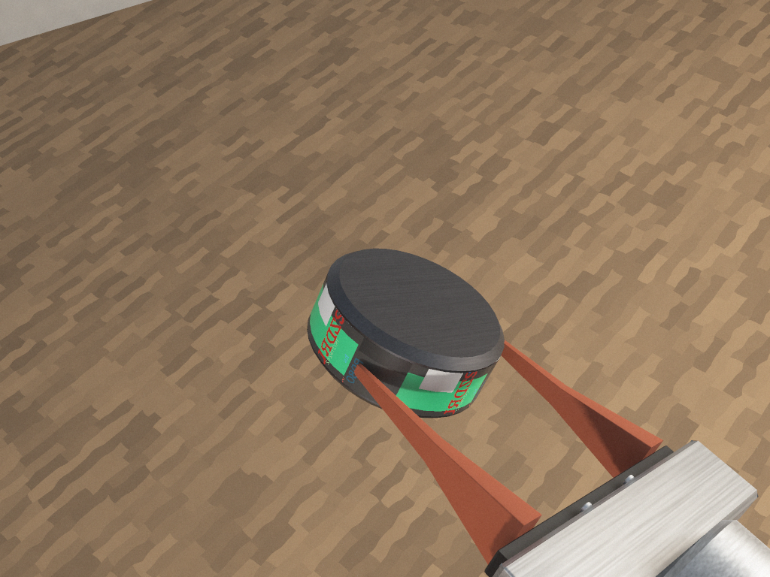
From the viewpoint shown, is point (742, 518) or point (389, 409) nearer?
point (389, 409)

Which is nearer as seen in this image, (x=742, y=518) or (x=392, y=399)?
(x=392, y=399)

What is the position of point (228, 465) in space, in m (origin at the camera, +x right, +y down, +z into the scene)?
(-0.316, 0.357, 1.790)

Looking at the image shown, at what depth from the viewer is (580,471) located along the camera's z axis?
1695 millimetres

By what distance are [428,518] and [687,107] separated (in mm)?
1348

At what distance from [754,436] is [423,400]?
1.521m

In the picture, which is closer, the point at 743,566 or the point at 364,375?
the point at 743,566

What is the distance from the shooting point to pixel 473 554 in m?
1.612

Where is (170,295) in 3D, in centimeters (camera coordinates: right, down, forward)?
(-51.0, 1.7, 211.3)

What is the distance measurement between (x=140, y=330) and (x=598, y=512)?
184.2 centimetres

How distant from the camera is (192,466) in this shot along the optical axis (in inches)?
70.80

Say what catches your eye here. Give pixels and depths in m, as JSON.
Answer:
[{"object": "can", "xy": [405, 330], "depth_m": 0.367}]

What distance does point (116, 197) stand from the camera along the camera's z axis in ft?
7.769

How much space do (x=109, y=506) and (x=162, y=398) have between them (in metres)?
0.259

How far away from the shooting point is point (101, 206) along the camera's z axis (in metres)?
2.351

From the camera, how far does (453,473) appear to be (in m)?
0.328

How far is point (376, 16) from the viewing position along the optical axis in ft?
9.181

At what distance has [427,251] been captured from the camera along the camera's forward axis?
6.935 feet
